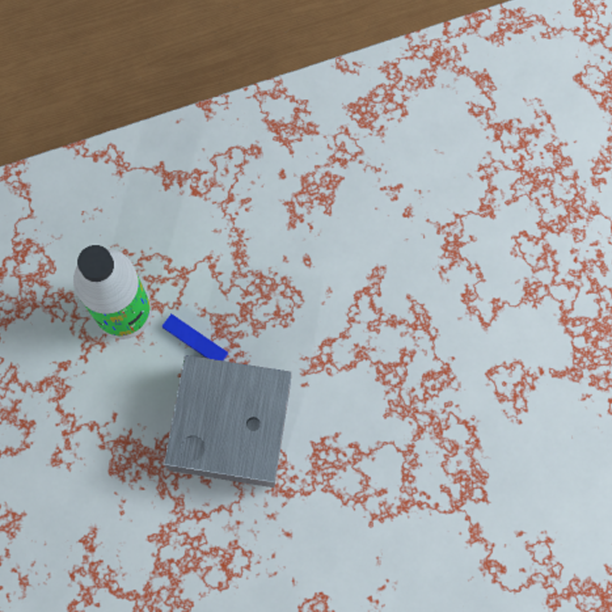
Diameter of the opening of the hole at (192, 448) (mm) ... 23 millimetres
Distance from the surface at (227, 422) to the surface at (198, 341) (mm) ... 108 millimetres
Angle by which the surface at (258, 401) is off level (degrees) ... 0 deg
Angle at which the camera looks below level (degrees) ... 75 deg
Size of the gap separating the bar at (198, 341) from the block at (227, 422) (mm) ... 5 millimetres
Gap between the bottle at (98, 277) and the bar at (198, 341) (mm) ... 15 millimetres
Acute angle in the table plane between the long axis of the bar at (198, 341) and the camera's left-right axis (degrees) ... 34 deg
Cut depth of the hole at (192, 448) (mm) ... 6 millimetres
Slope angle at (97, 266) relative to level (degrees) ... 0 deg
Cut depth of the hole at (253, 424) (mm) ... 12 millimetres
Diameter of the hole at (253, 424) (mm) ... 13 millimetres
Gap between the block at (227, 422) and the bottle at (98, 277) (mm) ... 62 millimetres
